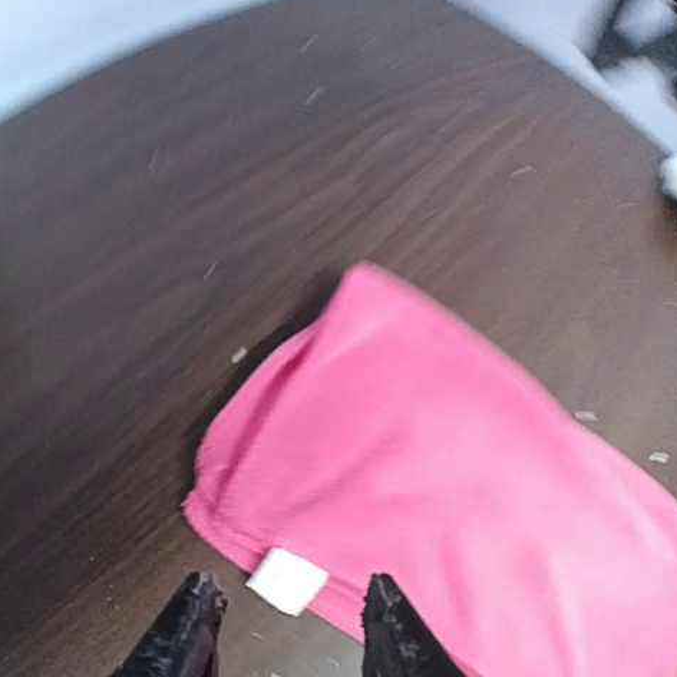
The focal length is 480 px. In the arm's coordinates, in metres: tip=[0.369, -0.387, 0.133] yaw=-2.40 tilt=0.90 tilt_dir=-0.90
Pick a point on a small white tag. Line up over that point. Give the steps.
Small white tag: at (287, 580)
Going straight down, the gripper lands at: (266, 586)
Offset right in the picture ~ 0.010 m
Offset up in the picture ~ 0.003 m
Picture right, in the arm's axes = (cos(yaw), sin(yaw)) = (cos(-2.40), sin(-2.40)) = (-0.737, -0.675)
Picture up, in the arm's axes = (-sin(yaw), cos(yaw)) = (0.675, -0.737)
Move = offset right * picture right + offset up * picture up = 0.010 * (-0.737, -0.675) + 0.003 * (0.675, -0.737) = (-0.005, -0.009) m
Goal = tip + move = (0.369, -0.387) + (-0.005, -0.009) = (0.364, -0.396) m
Length of the move = sqrt((-0.005)**2 + (-0.009)**2) = 0.010 m
Lined up to begin with (within 0.02 m)? 0.010 < 0.02, so yes
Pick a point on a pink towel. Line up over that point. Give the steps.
Pink towel: at (389, 446)
Going straight down, the gripper lands at: (266, 586)
Offset right in the picture ~ 0.055 m
Offset up in the picture ~ 0.062 m
Picture right, in the arm's axes = (cos(yaw), sin(yaw)) = (cos(-2.40), sin(-2.40)) = (-0.737, -0.675)
Picture up, in the arm's axes = (-sin(yaw), cos(yaw)) = (0.675, -0.737)
Move = offset right * picture right + offset up * picture up = 0.055 * (-0.737, -0.675) + 0.062 * (0.675, -0.737) = (0.001, -0.083) m
Goal = tip + move = (0.369, -0.387) + (0.001, -0.083) = (0.370, -0.470) m
Length of the move = sqrt(0.001**2 + (-0.083)**2) = 0.083 m
Lined up to begin with (within 0.02 m)? 0.083 >= 0.02, so no
